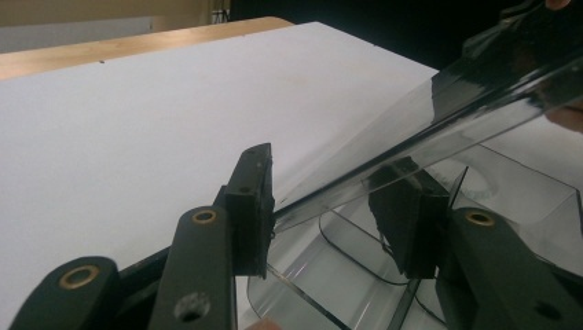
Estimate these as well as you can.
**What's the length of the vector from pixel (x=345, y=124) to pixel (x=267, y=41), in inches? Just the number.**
8.8

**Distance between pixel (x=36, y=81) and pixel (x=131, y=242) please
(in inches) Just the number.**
8.0

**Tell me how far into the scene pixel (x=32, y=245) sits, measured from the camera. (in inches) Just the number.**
5.8

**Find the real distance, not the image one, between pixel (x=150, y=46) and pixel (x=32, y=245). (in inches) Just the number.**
12.5

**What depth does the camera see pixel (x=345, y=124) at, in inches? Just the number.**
11.6

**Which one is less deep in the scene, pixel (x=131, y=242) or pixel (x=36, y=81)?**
pixel (x=131, y=242)

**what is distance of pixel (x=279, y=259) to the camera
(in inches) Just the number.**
6.6

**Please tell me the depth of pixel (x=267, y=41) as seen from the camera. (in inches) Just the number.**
17.4

